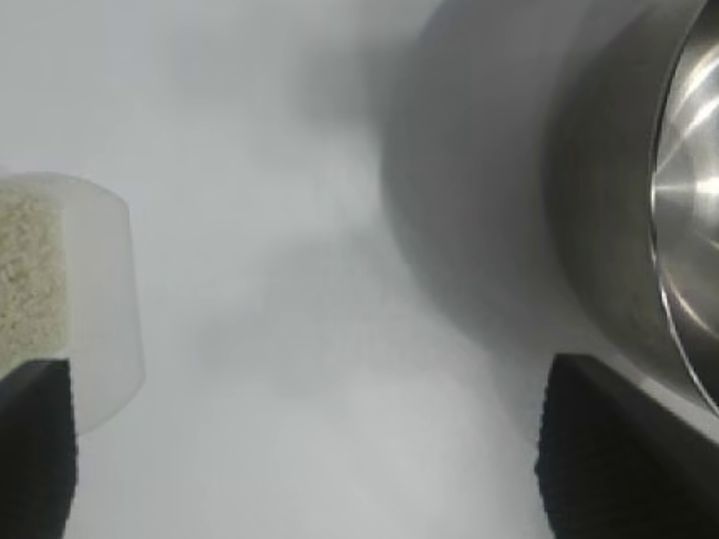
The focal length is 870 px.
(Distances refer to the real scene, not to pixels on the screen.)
From point (153,215) to point (197,251) it is 0.022 meters.
The distance from the camera to point (153,215) comes out to 0.323 meters.
The distance from the camera to point (197,251) comes out to 0.334 meters.
Looking at point (513,361) and point (183,242), the one further back is point (513,361).
The estimated depth of point (640,518) from the camera is 0.097 meters.
The depth of point (546,32) is 0.412 meters.
